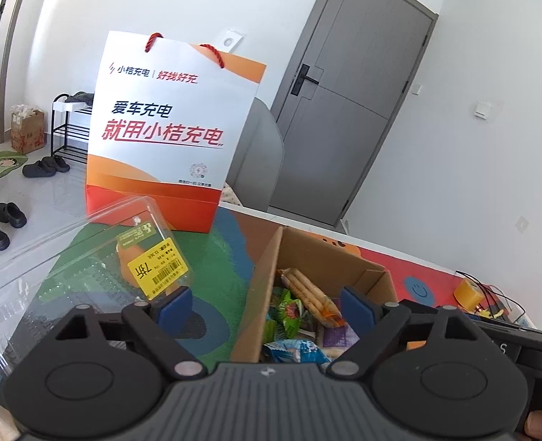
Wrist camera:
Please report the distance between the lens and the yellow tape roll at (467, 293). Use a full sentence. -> The distance from the camera to the yellow tape roll at (467, 293) is 0.508m.
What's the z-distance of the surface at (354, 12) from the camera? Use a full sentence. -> The range from the camera to the surface at (354, 12) is 1.356m.
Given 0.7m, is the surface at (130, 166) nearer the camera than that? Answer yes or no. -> Yes
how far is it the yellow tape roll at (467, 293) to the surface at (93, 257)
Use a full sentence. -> As the crow flies, the yellow tape roll at (467, 293) to the surface at (93, 257) is 0.726m.
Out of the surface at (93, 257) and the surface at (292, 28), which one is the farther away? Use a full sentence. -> Of the surface at (93, 257) and the surface at (292, 28), the one farther from the camera is the surface at (292, 28).
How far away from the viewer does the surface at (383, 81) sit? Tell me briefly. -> The camera is separated from the surface at (383, 81) by 1.632m.
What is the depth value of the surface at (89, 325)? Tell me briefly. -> The surface at (89, 325) sits 0.070m from the camera.
